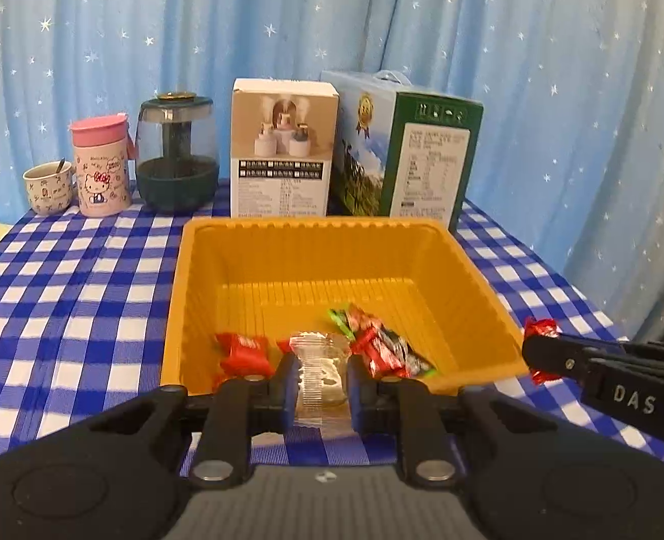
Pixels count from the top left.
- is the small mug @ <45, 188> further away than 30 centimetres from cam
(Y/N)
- Y.
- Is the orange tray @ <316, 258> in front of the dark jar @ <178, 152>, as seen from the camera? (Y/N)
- Y.
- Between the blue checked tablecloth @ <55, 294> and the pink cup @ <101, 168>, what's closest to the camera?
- The blue checked tablecloth.
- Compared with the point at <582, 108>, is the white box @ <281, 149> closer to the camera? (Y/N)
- Y.
